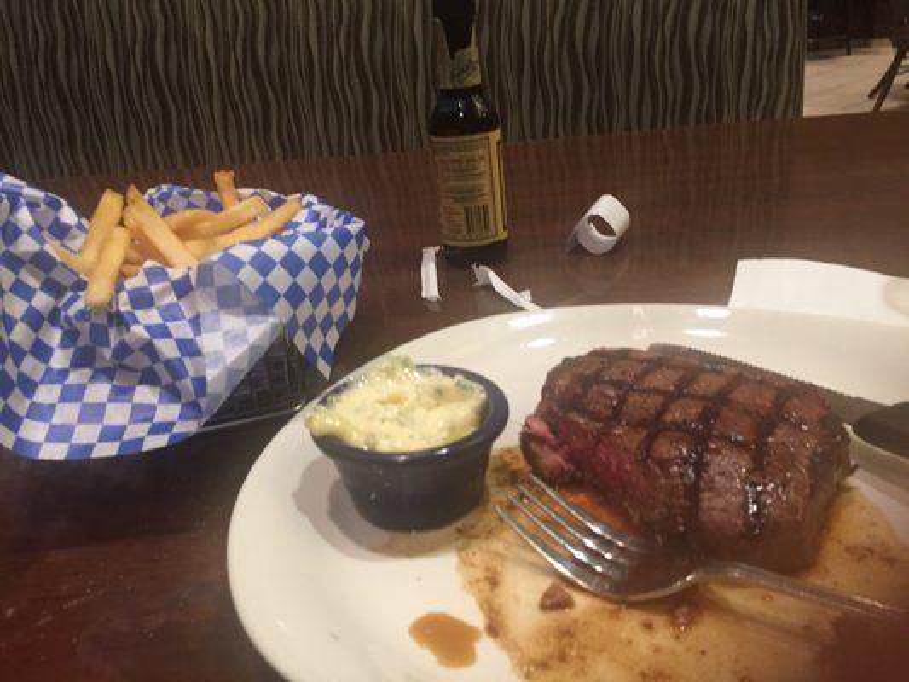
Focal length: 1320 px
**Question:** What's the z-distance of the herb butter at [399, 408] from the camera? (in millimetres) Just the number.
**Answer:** 498

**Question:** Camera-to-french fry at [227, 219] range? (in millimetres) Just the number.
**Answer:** 599

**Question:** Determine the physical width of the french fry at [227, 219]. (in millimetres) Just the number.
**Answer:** 9

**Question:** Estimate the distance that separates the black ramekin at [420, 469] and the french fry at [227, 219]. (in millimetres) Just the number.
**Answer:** 184

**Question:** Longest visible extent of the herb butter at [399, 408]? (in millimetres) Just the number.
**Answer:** 68

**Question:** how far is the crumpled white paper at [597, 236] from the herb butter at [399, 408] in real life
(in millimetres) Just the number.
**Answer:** 241

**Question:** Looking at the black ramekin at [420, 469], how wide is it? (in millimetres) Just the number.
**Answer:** 64

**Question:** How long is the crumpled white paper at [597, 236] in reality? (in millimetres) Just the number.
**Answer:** 38

